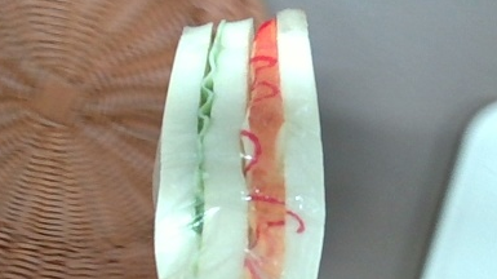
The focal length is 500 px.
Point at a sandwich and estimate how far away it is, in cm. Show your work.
Location: (242, 226)
Edge pixels: (155, 240), (322, 240)
Size in the image = 322 - 155 = 167 px
Physical size ≈ 4.9 cm
Depth = focal length * physical size / size in the image = 500 * 4.9 / 167 = 14.7 cm
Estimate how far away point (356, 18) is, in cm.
32.4
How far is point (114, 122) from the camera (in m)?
0.33
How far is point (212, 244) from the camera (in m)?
0.14
